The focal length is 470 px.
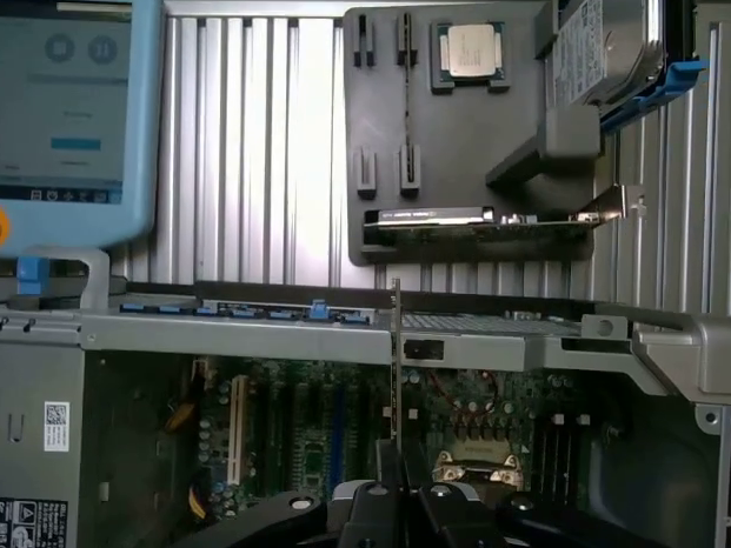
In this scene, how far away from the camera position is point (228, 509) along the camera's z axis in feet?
1.246

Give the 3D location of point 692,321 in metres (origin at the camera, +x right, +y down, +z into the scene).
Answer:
(0.168, 0.025, 0.236)

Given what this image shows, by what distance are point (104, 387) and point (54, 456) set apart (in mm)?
40

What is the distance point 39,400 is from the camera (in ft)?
0.764

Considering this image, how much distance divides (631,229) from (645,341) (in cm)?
19.9

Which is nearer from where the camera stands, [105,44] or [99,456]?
[99,456]

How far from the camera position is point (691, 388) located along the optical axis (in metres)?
0.229

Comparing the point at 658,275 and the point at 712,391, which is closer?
the point at 712,391

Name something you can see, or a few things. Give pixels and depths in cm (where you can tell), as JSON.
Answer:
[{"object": "ram", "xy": [393, 371]}, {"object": "square chip", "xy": [469, 49], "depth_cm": 37.9}, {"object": "blue-framed screen", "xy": [70, 112], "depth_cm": 37.1}, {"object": "dark tray", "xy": [457, 147], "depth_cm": 39.2}, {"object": "motherboard", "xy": [303, 440], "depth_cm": 38.0}]

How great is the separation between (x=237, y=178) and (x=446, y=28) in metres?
0.215

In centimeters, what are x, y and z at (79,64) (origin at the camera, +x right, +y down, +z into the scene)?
(-23.2, -17.0, 37.1)

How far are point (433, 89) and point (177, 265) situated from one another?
0.866 ft

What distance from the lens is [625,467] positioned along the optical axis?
1.095 feet

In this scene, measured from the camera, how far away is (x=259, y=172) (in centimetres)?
40.1

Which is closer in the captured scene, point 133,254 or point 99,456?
point 99,456

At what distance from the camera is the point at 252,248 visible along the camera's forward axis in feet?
1.310

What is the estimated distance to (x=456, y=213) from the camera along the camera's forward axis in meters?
0.317

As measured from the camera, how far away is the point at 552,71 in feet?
1.217
